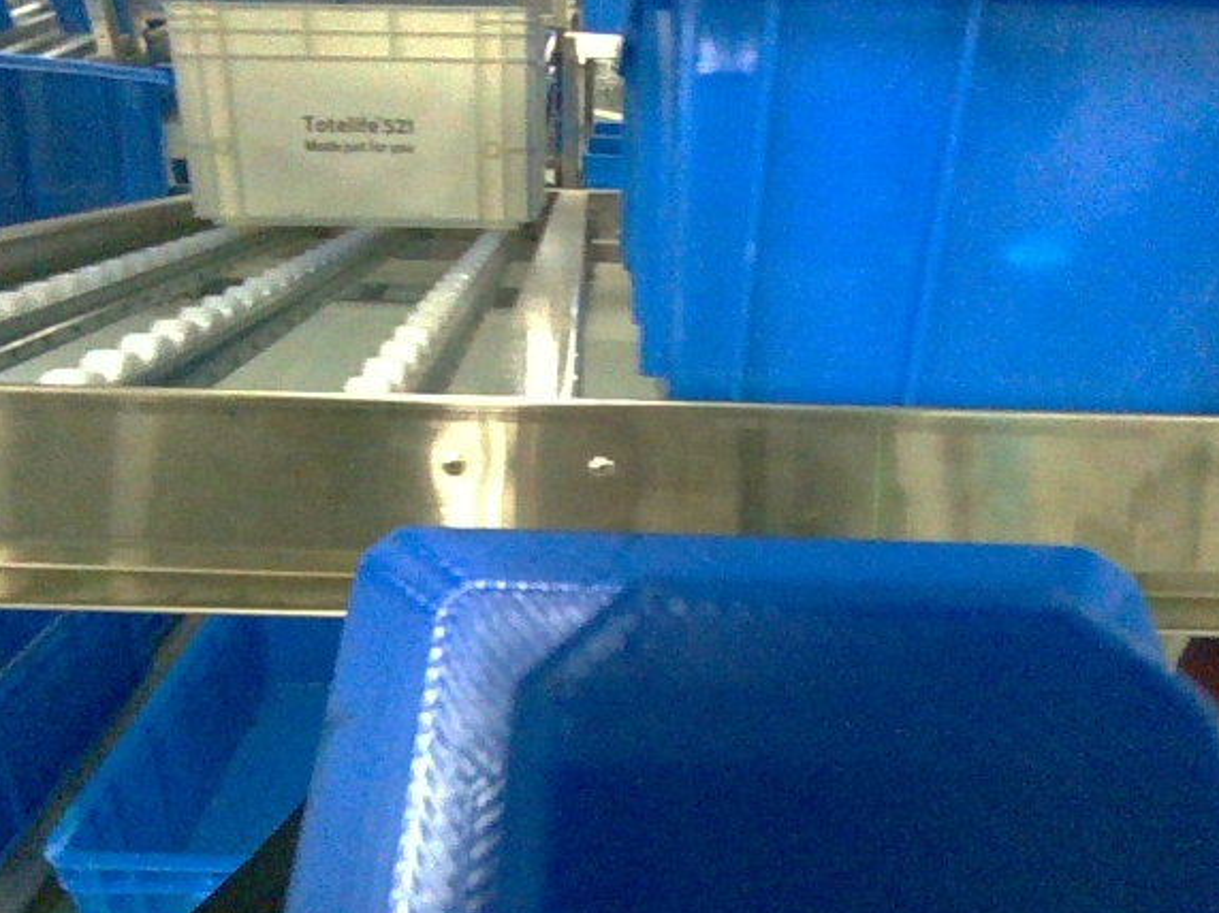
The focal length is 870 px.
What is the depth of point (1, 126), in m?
0.834
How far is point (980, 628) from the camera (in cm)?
6.7
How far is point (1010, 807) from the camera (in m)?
0.059
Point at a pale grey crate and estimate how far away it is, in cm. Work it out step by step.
Location: (366, 114)
Edges: (180, 110), (543, 118)
Span in the image = sqrt((543 - 180)^2 + (118 - 110)^2) = 363 px
Physical span ≈ 37.6 cm
Depth = focal length * physical span / span in the image = 870 * 37.6 / 363 = 90.1 cm
